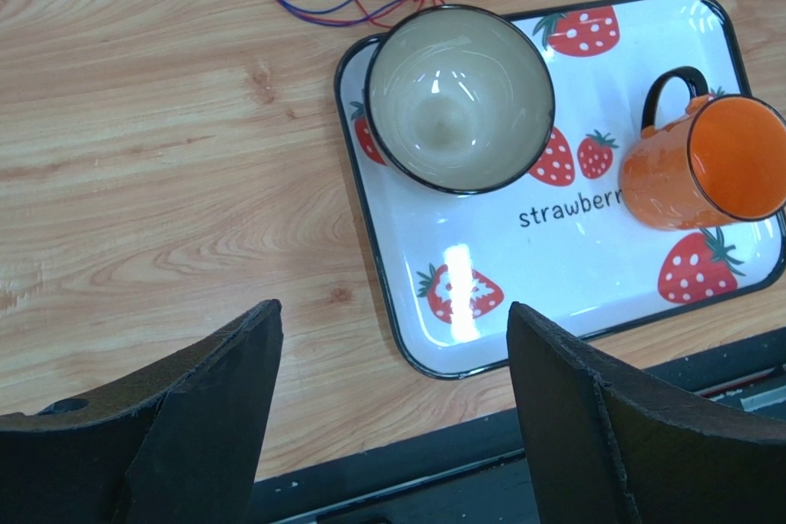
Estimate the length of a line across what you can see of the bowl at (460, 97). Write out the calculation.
Physical size ≈ 12.9 cm
Edges: (366, 99), (554, 99)
Size in the image = 554 - 366 = 188 px
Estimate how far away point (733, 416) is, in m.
0.07
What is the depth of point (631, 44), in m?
0.43
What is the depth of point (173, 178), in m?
0.36
